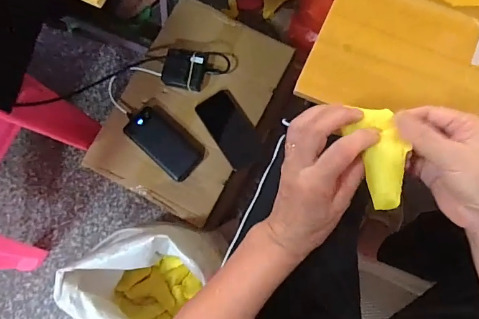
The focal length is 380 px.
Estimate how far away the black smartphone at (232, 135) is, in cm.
77.4
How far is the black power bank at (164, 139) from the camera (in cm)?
75.0
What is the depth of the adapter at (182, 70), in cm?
77.4
